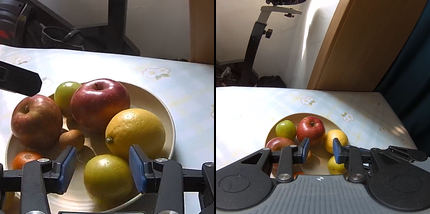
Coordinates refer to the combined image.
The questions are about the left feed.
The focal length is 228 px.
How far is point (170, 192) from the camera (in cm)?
7.1
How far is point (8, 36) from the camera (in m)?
1.021
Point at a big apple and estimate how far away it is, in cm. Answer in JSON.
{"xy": [100, 105], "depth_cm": 24.5}
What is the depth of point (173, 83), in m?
0.339
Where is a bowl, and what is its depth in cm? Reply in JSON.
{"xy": [166, 111], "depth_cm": 25.6}
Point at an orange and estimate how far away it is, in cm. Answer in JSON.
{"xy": [136, 133], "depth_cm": 20.2}
